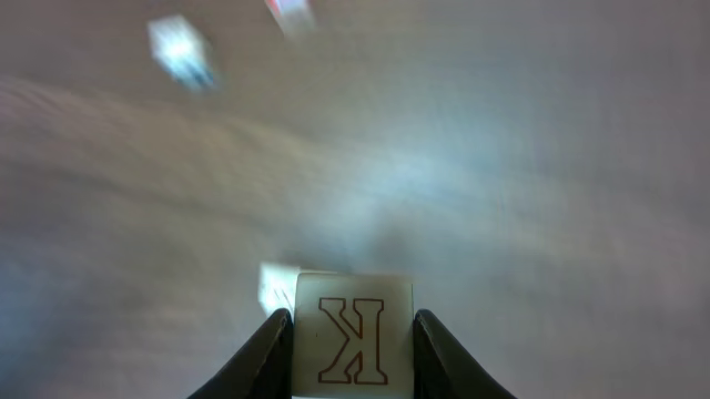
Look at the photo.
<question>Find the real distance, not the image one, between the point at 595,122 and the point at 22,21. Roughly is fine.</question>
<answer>Around 505 mm.</answer>
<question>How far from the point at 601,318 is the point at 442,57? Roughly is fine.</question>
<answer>approx 233 mm</answer>
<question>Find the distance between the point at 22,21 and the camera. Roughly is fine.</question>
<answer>Depth: 331 mm.</answer>
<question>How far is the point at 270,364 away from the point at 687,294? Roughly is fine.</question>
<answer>approx 324 mm</answer>
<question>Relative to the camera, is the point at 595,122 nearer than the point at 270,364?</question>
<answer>no</answer>
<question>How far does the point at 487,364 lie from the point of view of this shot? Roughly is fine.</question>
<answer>Close to 272 mm.</answer>
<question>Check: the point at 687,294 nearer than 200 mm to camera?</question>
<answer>no</answer>
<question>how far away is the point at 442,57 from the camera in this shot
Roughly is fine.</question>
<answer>Maybe 287 mm.</answer>
